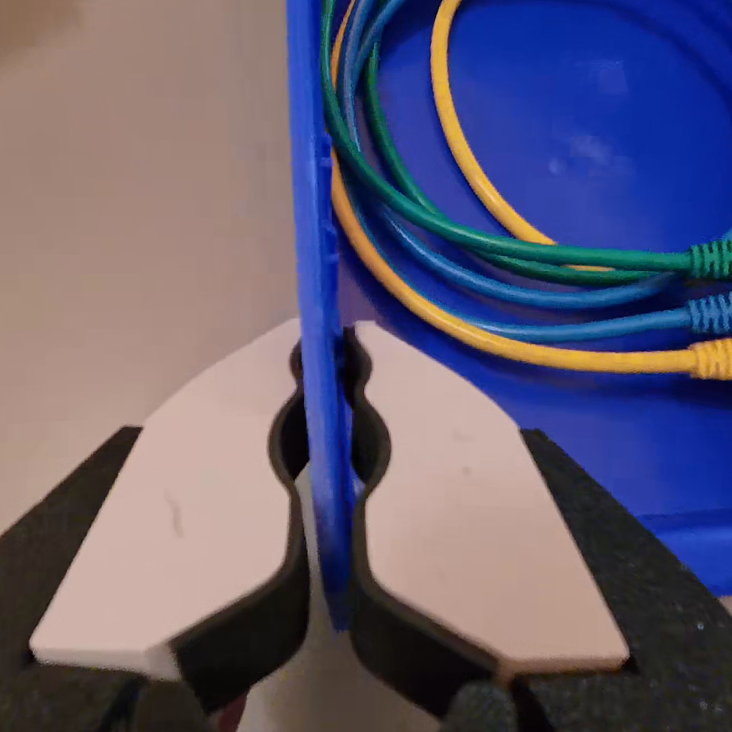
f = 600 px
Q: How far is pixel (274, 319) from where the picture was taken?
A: About 0.218 m.
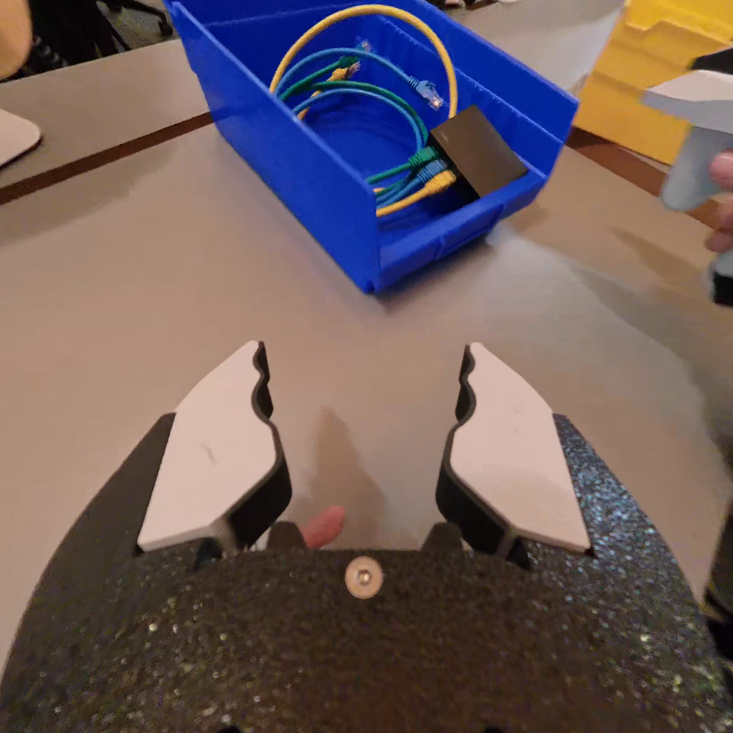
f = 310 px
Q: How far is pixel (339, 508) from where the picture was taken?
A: About 0.195 m.
